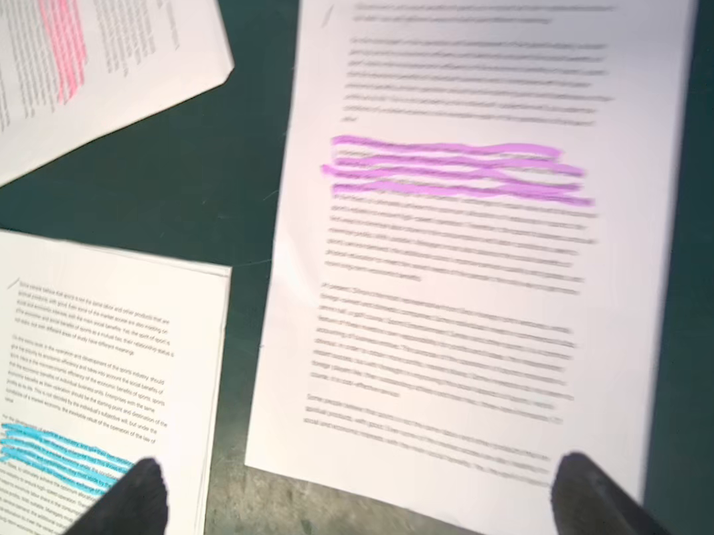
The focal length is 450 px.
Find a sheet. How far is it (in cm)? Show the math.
Pixel: (467, 293)
Edges: (279, 208), (666, 251)
Span in pixels = sqrt((666 - 279)**2 + (251 - 208)**2) = 389 px
Physical span ~ 21.4 cm
Distance from the camera = focal length * physical span / span in pixels = 450 * 21.4 / 389 = 24.8 cm
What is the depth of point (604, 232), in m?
0.232
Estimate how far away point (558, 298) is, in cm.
23.7
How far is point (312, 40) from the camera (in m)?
0.283
